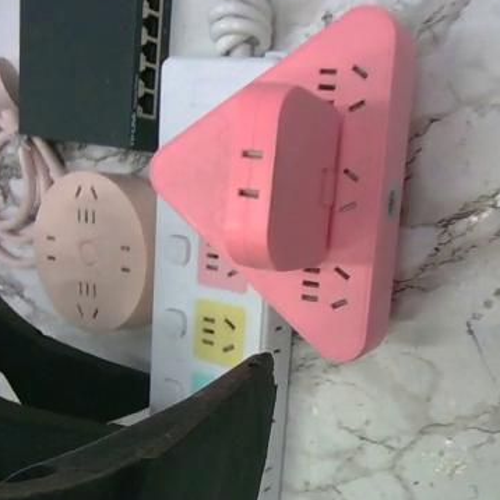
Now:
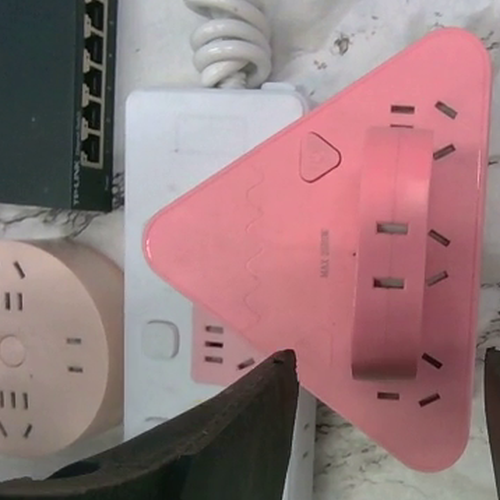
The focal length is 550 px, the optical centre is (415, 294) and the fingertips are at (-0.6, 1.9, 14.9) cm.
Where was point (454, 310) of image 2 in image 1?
[362, 234]
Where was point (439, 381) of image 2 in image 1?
[348, 291]
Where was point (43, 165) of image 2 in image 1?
[112, 116]
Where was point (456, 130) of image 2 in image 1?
[367, 88]
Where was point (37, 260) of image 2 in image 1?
[104, 186]
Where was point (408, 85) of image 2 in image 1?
[333, 52]
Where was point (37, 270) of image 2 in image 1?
[104, 193]
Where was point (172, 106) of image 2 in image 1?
[191, 71]
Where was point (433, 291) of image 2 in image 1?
[343, 217]
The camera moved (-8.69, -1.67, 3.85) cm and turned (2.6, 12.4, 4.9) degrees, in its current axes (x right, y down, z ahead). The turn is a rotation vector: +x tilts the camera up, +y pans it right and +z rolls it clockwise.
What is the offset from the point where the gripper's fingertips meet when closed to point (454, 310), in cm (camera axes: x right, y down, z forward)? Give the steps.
In image 1: (362, 234)
Lens distortion: small
With the camera's turn undone = (362, 234) rotated by (-2.6, -12.4, -4.9) degrees = (234, 267)
Shift in x = 234 - 454 = -220 px
Pixels from centre = 234 - 415 = -181 px
Depth = (focal length * move right - pixels from centre * move ahead) / shift = (550 * (-8.69) - (-181) * 3.85) / (-220) = (-4779.5 - (-696.85)) / (-220) = -4082.65 / (-220) = 18.6 cm
Right of the camera = (x - centre x) * depth / focal length = (454 - 415) * 18.6 / 550 = 1.3 cm
Down from the camera = (y - centre y) * depth / focal length = (310 - 294) * 18.6 / 550 = 0.5 cm
From the fingertips = (right, down, depth) - fingertips = (1.3, 0.5, 18.6) - (-0.6, 1.9, 14.9) = (1.9, -1.4, 3.7) cm
If I closed now, would that point be between the fingertips? no
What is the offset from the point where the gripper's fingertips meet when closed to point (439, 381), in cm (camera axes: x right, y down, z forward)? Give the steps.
In image 1: (348, 291)
Lens distortion: small
With the camera's turn undone = (348, 291) rotated by (-2.6, -12.4, -4.9) degrees = (223, 328)
Shift in x = 223 - 439 = -216 px
Pixels from centre = 223 - 415 = -192 px
Depth = (focal length * move right - pixels from centre * move ahead) / shift = (550 * (-8.69) - (-192) * 3.85) / (-216) = (-4779.5 - (-739.2)) / (-216) = -4040.3 / (-216) = 18.7 cm
Right of the camera = (x - centre x) * depth / focal length = (439 - 415) * 18.7 / 550 = 0.8 cm
Down from the camera = (y - centre y) * depth / focal length = (381 - 294) * 18.7 / 550 = 3.0 cm
From the fingertips = (right, down, depth) - fingertips = (0.8, 3.0, 18.7) - (-0.6, 1.9, 14.9) = (1.4, 1.1, 3.8) cm
If I closed now, would that point be between the fingertips? no
